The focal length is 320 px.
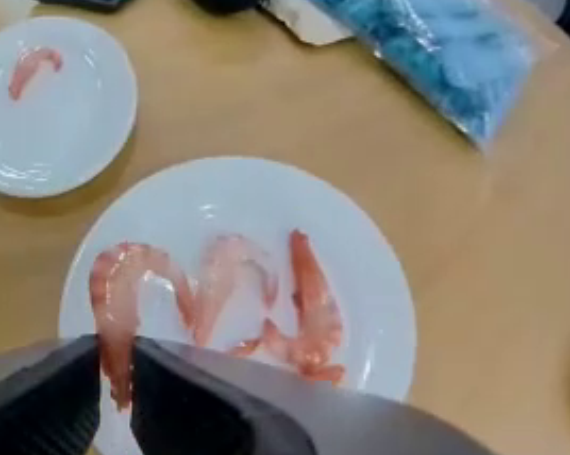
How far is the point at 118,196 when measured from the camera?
14.7 cm

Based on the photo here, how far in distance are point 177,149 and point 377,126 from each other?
0.434 feet

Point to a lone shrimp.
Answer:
(22, 71)

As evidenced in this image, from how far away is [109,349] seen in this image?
0.098m

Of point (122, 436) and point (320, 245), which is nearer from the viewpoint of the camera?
point (122, 436)

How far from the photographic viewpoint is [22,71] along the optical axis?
0.147 m

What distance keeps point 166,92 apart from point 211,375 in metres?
0.170

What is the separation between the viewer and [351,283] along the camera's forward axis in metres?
0.161

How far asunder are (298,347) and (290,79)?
0.551ft

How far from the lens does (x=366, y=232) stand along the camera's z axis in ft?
0.559

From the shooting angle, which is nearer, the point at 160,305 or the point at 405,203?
the point at 160,305

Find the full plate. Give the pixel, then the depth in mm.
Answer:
[381, 271], 165 mm

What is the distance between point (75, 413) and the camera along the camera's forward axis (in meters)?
0.079

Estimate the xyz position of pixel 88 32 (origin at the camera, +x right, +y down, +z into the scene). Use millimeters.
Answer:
(-126, -140, 171)

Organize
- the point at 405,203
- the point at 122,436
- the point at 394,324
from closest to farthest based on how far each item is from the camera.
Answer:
1. the point at 122,436
2. the point at 394,324
3. the point at 405,203

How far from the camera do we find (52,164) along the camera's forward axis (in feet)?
0.426

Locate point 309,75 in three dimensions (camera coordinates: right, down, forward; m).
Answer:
(0.023, -0.105, 0.227)

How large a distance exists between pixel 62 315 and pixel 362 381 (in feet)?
0.426

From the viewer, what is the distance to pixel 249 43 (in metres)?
0.228
